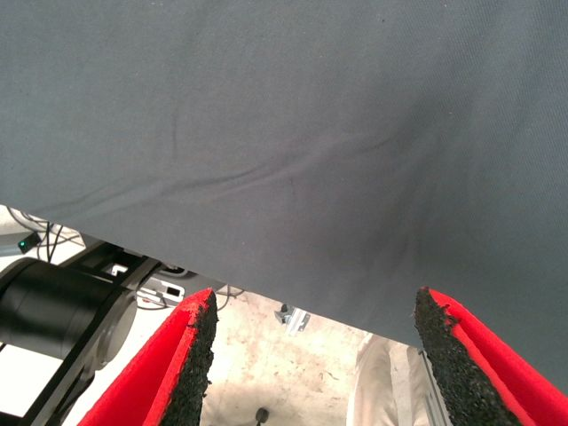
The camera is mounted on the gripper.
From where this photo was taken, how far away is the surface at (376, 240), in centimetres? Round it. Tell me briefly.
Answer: Measured from the camera, the surface at (376, 240) is 22 cm away.
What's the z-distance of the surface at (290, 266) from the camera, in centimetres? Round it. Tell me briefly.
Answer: The range from the camera to the surface at (290, 266) is 24 cm.
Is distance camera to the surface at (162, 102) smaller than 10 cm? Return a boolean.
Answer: False
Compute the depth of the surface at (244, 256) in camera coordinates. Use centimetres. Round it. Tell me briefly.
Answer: The surface at (244, 256) has a depth from the camera of 24 cm.
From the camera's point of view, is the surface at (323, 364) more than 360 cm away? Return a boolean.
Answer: False
